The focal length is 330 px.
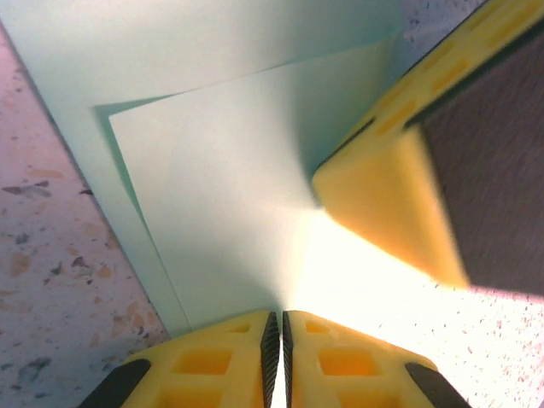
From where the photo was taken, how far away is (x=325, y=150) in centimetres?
9.2

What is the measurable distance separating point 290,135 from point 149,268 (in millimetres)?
47

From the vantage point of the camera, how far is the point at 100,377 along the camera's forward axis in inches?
2.82

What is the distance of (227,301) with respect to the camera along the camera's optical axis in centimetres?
8.5

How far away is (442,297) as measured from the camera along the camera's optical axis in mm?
137

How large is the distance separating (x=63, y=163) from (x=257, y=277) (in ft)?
0.17

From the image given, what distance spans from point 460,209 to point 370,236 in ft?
0.08

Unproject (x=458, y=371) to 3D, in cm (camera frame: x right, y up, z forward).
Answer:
(8.8, -7.9, 15.5)

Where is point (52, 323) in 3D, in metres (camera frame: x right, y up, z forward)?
(-0.043, -0.024, 0.065)

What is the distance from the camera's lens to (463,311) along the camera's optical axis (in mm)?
147

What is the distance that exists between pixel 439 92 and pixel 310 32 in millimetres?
42

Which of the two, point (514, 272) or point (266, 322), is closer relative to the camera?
point (514, 272)

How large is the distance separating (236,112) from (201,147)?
1.2 centimetres

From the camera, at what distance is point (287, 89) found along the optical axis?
0.272 feet

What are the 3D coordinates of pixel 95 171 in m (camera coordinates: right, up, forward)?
(-0.034, 0.006, 0.064)

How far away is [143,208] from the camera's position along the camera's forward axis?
70 millimetres

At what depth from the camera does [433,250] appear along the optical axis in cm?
6.2

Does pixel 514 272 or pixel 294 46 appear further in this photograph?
pixel 294 46

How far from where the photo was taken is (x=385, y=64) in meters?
0.10

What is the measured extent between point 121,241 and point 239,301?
0.03m
